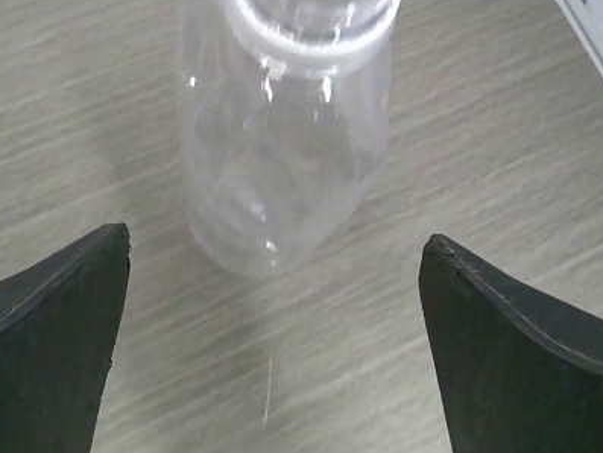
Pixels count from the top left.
What's the 3D distance point (517, 353) to point (169, 169) (millimeters)?

226 mm.

What is the distance between the camera and point (169, 169) (millimeters)?

290 mm.

Please tell me the depth of point (374, 452) as seen from the camera. In millimeters, please.

277 mm.

Depth to point (111, 101), please. In millimeters, please.

293 mm.

Is point (600, 313) located more distant from the camera compared to point (517, 353)? Return a boolean.

True

camera to point (470, 32) distance pls
In millimeters, please.

327 mm.

Would you say point (333, 327) lies more than 200 mm from where the camera is? Return a boolean.

True

Based on this photo, what's the distance between point (470, 32) and point (600, 313) (millimeters)?

162 mm.

